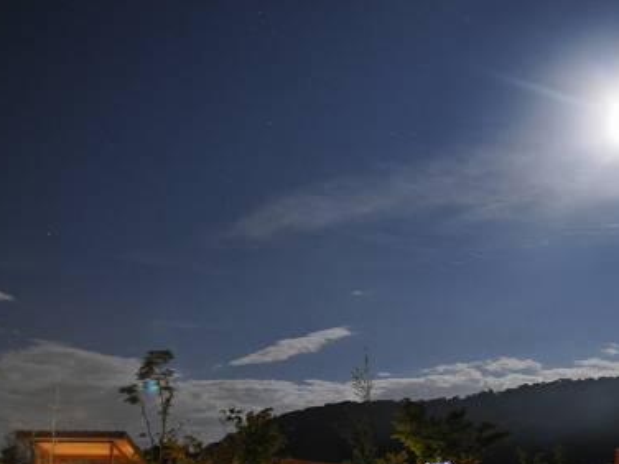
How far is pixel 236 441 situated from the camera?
75.9 feet

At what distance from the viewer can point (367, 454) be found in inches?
2417

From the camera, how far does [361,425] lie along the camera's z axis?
6512cm

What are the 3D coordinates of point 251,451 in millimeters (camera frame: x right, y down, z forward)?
(-1732, 6620, 25635)

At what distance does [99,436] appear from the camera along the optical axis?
102 ft

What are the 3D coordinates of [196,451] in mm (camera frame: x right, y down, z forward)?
(-2416, 4769, 18571)

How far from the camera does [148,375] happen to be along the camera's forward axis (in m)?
27.1

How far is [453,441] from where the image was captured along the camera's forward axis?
31.6m

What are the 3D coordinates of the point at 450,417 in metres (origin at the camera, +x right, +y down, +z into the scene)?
(5.47, 7.23, 32.53)

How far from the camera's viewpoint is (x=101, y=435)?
102ft

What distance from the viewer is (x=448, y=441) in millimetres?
31472

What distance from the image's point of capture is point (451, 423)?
32426mm
